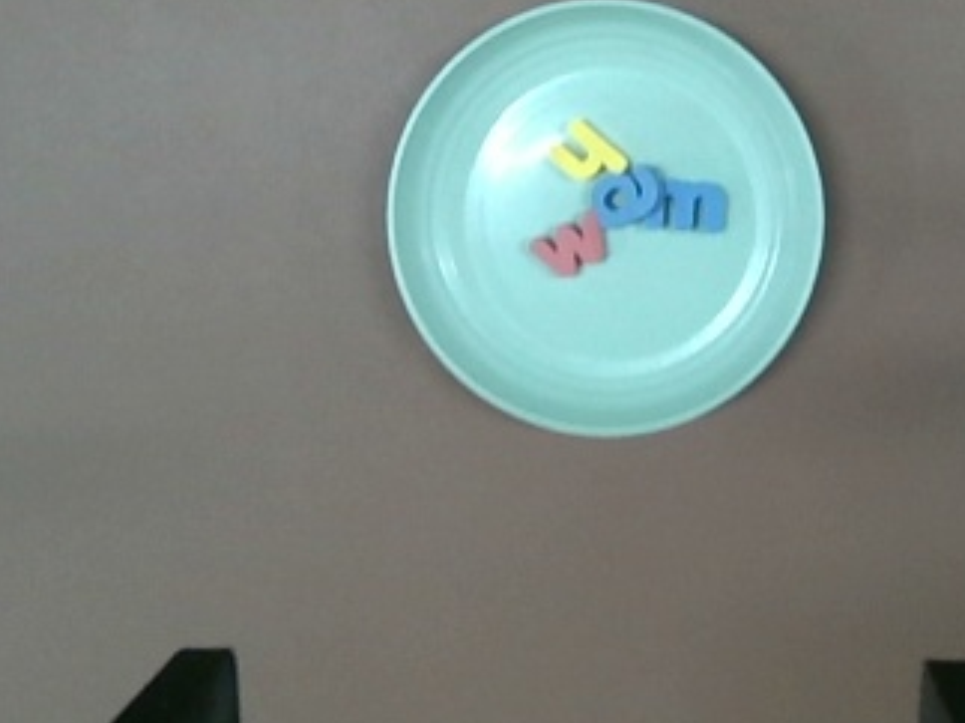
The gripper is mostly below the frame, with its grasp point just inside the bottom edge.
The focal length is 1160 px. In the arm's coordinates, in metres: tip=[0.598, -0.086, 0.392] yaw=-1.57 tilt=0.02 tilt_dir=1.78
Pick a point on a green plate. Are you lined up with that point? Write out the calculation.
Green plate: at (655, 333)
Where the gripper would land: (653, 333)
Gap right in the picture ≈ 0.001 m
Gap up in the picture ≈ -0.001 m
Picture right, in the arm's axes = (cos(yaw), sin(yaw)) = (cos(-1.57), sin(-1.57)) = (0.001, -1.000)
Picture up, in the arm's axes = (-sin(yaw), cos(yaw)) = (1.000, 0.001)
Move = gap right × picture right + gap up × picture up = 0.001 × (0.001, -1.000) + (-0.001) × (1.000, 0.001) = (-0.001, -0.001) m
Target = tip + move = (0.598, -0.086) + (-0.001, -0.001) = (0.597, -0.087) m
Distance to move = √((-0.001)² + (-0.001)²) = 0.001 m
Lined up (within 0.02 m)? 0.001 < 0.02, so yes
